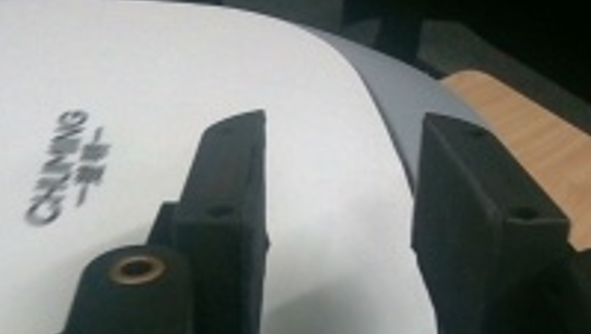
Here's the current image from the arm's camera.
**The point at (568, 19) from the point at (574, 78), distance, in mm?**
That's roughly 149 millimeters.

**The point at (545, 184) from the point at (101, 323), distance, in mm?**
That's roughly 546 millimeters.

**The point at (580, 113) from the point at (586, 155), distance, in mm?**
That's roughly 1164 millimeters.

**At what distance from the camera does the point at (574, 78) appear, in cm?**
150.9 centimeters from the camera.

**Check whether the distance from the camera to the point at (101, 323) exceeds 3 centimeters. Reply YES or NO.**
YES.

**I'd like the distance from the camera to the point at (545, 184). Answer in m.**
Close to 0.557 meters.

